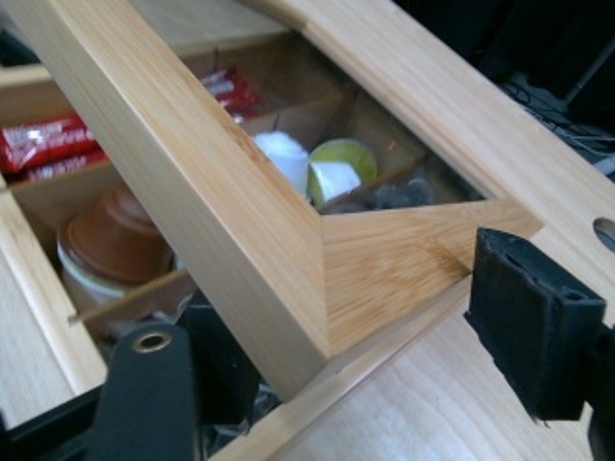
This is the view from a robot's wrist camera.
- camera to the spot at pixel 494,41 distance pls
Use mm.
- approximately 1549 mm
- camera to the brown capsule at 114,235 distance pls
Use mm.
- approximately 186 mm
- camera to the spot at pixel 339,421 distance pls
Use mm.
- approximately 225 mm
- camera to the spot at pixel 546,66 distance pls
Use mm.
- approximately 1928 mm
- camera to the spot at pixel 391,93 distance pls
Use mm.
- approximately 284 mm
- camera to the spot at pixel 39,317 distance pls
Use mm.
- approximately 154 mm
